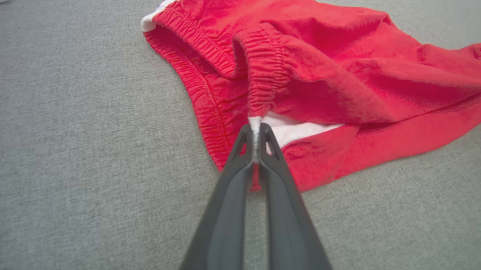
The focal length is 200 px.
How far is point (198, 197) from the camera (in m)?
0.130
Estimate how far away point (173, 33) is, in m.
0.177
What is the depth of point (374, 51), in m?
0.179
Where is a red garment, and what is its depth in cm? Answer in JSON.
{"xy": [270, 51], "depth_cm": 10.4}
